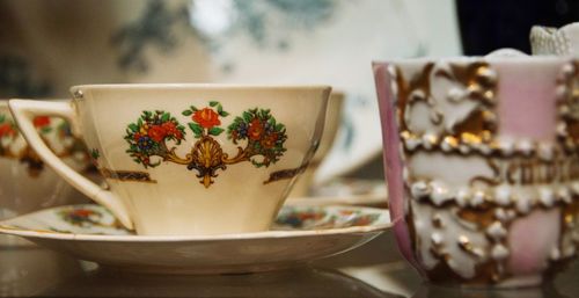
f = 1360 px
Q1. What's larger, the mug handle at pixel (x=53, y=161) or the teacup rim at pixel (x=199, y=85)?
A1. teacup rim

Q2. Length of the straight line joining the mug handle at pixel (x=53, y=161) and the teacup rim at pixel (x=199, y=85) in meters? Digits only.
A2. 0.074

